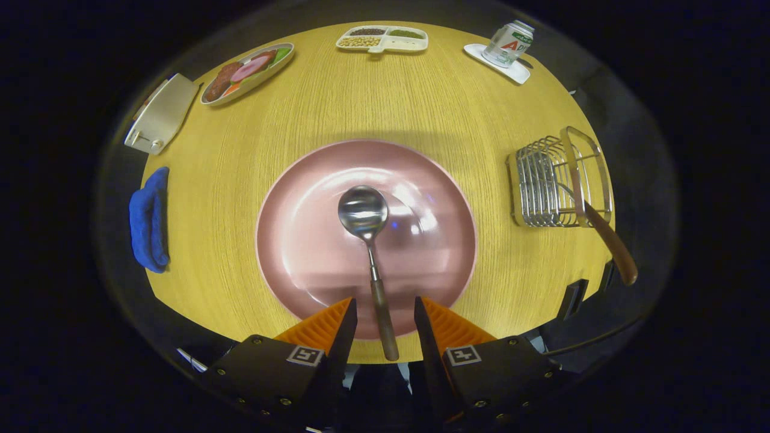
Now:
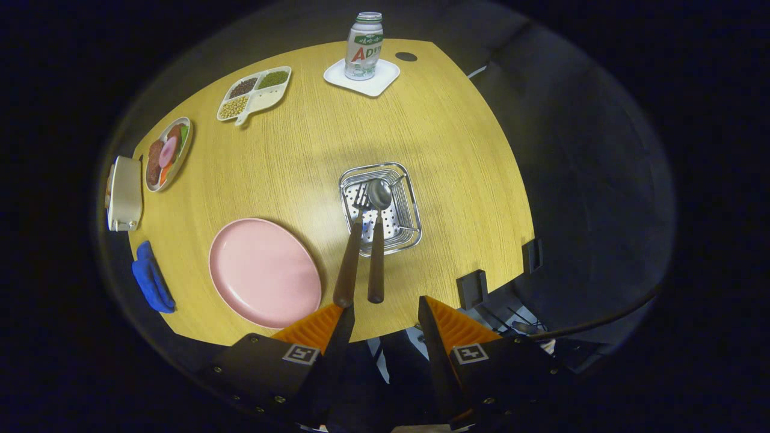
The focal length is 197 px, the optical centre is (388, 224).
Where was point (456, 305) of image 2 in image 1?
[555, 318]
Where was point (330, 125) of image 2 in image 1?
[483, 90]
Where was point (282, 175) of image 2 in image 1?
[430, 113]
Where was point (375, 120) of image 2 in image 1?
[522, 103]
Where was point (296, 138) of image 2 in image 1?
[446, 85]
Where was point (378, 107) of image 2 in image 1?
[522, 94]
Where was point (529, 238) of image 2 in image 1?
[607, 259]
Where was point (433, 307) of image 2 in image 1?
on the gripper
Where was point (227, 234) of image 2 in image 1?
[320, 160]
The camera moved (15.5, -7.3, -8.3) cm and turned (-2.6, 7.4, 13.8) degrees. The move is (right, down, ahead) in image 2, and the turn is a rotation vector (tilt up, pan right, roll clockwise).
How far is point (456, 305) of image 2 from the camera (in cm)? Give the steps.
Same point in image 1: (555, 318)
Lens distortion: too large to triangulate
Depth: about 32.3 cm
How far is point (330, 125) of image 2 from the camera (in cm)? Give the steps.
Same point in image 1: (483, 90)
Lens distortion: too large to triangulate
Depth: about 28.6 cm
